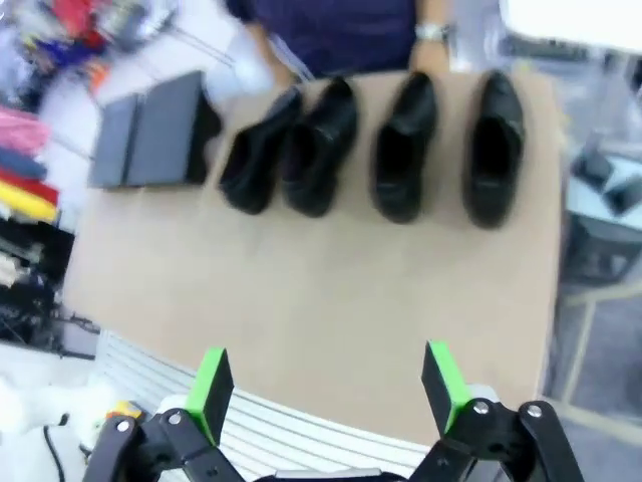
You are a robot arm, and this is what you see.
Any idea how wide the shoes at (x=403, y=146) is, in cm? Something like 6.9 cm.
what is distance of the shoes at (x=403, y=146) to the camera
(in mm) Close to 489 mm.
